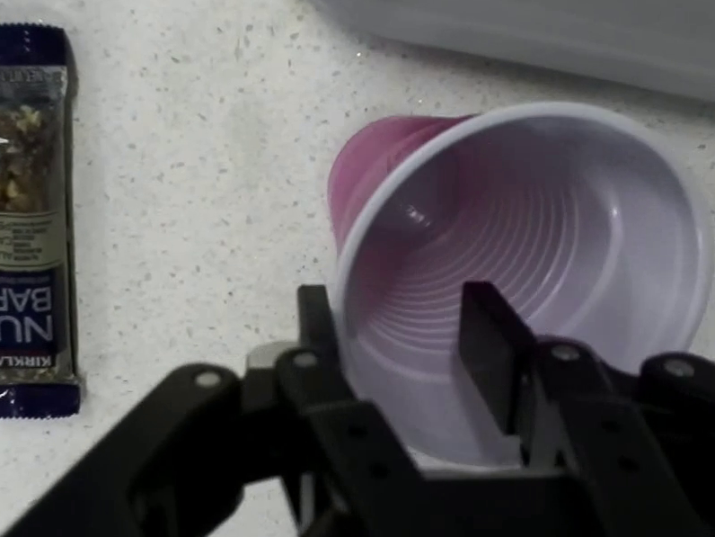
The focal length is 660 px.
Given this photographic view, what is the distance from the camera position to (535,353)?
128 mm

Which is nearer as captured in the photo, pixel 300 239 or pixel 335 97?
pixel 335 97

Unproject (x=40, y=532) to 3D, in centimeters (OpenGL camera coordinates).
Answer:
(-4.0, -3.3, -7.9)

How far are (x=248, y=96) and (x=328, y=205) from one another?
5.5 centimetres

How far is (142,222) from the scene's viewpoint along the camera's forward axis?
26.1 cm

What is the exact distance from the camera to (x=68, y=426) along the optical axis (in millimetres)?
293

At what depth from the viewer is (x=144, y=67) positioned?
0.24 m

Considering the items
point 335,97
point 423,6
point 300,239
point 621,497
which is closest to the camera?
point 621,497

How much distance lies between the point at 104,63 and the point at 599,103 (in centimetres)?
19.3

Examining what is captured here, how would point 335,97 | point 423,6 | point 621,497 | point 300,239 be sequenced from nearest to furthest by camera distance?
1. point 621,497
2. point 423,6
3. point 335,97
4. point 300,239

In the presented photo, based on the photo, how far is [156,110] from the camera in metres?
0.24

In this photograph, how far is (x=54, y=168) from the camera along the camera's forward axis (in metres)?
0.24

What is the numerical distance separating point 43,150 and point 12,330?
0.07 meters

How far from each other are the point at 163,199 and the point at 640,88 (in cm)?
19.4

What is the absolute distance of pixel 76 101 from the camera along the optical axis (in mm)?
238

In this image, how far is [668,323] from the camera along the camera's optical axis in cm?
19.0

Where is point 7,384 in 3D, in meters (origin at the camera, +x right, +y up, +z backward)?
(-0.147, -0.049, -0.262)

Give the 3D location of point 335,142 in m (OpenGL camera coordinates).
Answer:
(-0.009, 0.050, -0.260)

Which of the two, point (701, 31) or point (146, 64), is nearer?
point (146, 64)

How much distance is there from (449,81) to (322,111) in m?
0.05

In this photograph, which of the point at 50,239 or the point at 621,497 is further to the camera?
the point at 50,239

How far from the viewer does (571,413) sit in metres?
0.10
